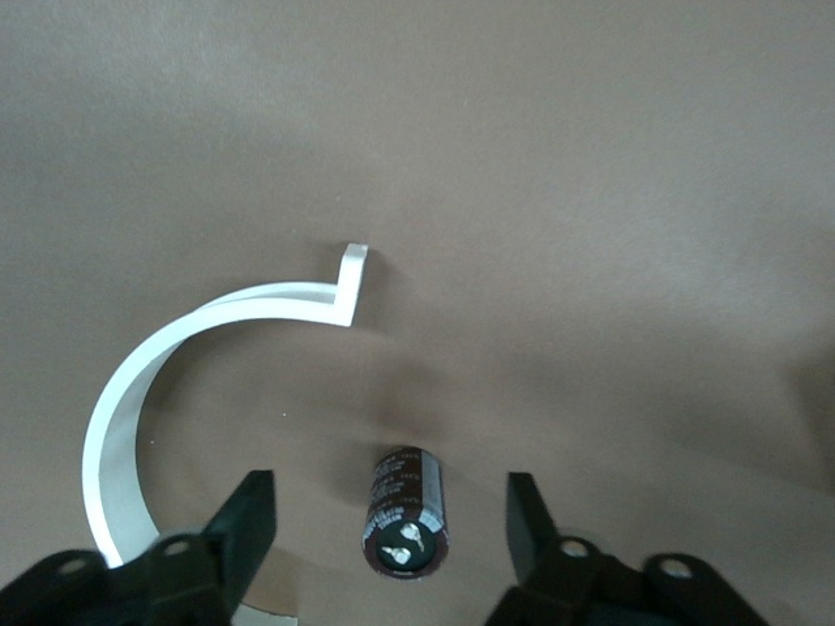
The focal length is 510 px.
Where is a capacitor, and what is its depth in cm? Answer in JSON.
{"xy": [405, 513], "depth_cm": 16.7}
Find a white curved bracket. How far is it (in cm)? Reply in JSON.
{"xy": [119, 407], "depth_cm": 18.5}
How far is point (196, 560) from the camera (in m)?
0.106
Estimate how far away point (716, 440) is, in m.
0.209
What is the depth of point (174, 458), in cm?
21.0
